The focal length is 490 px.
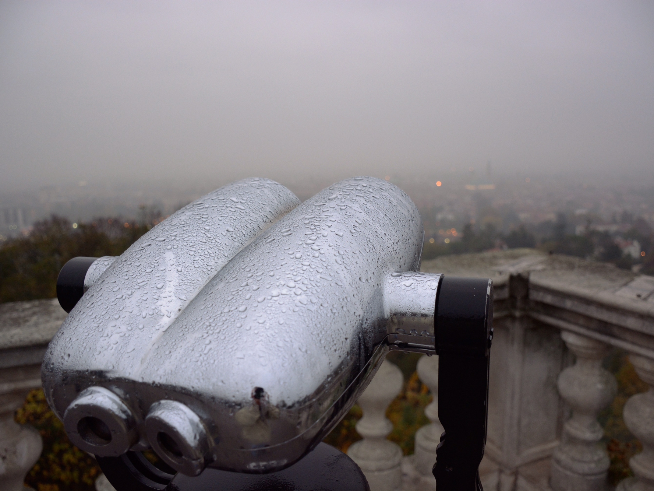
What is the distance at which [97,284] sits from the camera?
781 millimetres

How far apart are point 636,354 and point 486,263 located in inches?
29.4

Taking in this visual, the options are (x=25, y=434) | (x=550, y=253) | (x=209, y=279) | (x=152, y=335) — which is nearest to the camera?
(x=152, y=335)

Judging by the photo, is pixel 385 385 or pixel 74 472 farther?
pixel 74 472

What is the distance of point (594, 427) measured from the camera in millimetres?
1932

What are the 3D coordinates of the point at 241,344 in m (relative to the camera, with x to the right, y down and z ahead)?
(-0.10, 0.12, 0.57)

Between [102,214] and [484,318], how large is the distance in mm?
7495

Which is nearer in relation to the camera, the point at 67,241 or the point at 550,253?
the point at 550,253

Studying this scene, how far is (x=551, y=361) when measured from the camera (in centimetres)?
210

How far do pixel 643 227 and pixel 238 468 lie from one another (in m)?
5.75

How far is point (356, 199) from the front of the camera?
0.84 m

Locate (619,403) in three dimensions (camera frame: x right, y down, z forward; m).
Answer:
(3.11, 1.68, 5.10)

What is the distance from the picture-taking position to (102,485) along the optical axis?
1748 mm

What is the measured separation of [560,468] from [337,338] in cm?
183

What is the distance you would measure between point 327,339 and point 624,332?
1.45 metres

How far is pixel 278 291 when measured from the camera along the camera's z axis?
63 cm

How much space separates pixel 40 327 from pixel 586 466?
2062 mm

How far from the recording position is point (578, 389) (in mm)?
1898

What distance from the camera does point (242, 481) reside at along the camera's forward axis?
84cm

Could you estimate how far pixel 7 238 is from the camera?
22.6 feet

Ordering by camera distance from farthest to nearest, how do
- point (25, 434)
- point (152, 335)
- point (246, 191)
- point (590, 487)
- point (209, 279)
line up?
point (590, 487) → point (25, 434) → point (246, 191) → point (209, 279) → point (152, 335)

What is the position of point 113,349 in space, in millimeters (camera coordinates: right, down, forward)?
(-275, 134, 634)

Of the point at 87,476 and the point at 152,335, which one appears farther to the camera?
the point at 87,476
